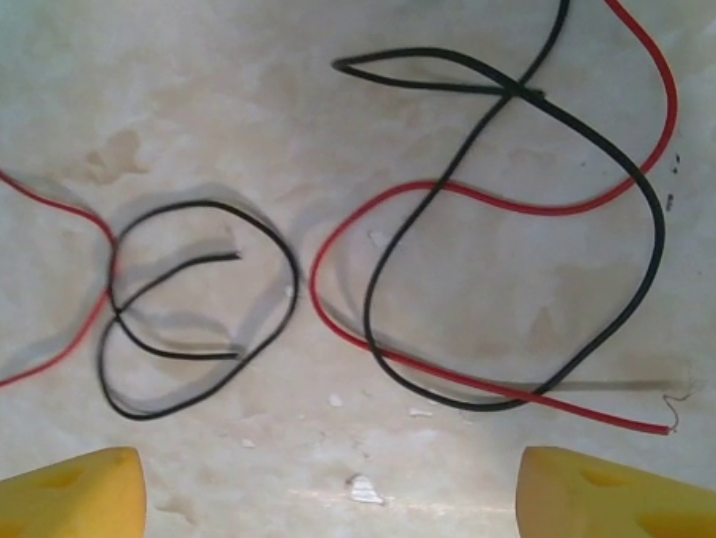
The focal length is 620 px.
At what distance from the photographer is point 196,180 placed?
12.28 inches

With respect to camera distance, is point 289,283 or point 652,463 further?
point 289,283

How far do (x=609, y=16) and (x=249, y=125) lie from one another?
0.535ft

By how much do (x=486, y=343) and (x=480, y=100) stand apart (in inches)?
3.95

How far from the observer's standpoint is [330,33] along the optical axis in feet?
0.916

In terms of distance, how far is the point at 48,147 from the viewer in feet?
1.149

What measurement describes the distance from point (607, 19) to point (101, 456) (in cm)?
23.3

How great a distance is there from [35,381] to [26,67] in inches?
7.41

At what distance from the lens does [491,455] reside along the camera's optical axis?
0.866ft

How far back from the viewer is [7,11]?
1.173 ft

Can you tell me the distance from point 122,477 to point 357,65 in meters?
0.228

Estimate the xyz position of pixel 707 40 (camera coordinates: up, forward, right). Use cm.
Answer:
(8.2, 22.4, 12.5)

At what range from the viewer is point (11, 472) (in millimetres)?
378

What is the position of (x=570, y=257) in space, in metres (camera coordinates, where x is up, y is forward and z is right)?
(0.005, 0.247, 0.083)

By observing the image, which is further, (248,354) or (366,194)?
(248,354)

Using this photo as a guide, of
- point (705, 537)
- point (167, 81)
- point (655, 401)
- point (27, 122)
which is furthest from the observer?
point (27, 122)

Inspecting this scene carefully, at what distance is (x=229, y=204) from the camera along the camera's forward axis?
30.5 cm

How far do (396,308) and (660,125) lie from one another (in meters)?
0.126

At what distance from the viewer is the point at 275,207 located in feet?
0.969

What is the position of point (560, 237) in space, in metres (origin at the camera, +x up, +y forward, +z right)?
(0.013, 0.248, 0.080)

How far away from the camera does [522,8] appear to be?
0.811ft

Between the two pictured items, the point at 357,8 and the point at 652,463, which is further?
the point at 357,8

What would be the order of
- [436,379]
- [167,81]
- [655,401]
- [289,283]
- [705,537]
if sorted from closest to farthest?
1. [705,537]
2. [655,401]
3. [436,379]
4. [289,283]
5. [167,81]
